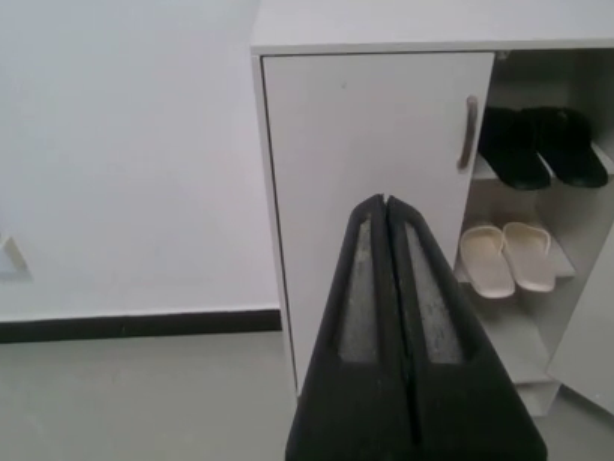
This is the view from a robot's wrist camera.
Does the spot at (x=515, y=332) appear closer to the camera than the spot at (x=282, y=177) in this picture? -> No
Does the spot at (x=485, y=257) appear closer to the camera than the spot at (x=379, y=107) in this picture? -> No
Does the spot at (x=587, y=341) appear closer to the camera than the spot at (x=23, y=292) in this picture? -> Yes
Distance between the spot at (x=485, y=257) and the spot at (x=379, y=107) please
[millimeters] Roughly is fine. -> 379 millimeters
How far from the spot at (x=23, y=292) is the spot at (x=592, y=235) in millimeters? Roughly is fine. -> 1010 millimeters
